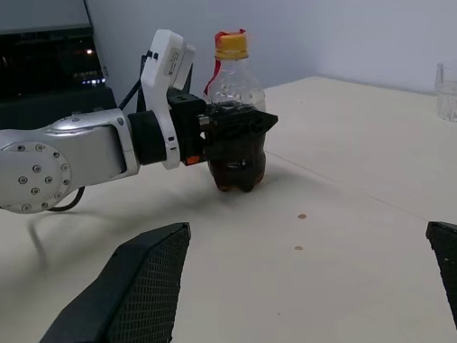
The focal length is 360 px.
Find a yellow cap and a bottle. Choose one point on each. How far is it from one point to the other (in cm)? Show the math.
Yellow cap: pixel (230, 43), depth ≈ 35.1 cm
Bottle: pixel (234, 87), depth ≈ 36.6 cm
Difference across the image ≈ 3.8 cm
Depth difference = 36.6 - 35.1 = 1.5 cm
Straight-line distance = √(difference across the image² + depth difference²) = √(3.8² + 1.5²) = 4.1 cm
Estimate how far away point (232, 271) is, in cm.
27.5
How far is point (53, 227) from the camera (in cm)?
35.1
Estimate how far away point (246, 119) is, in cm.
33.9
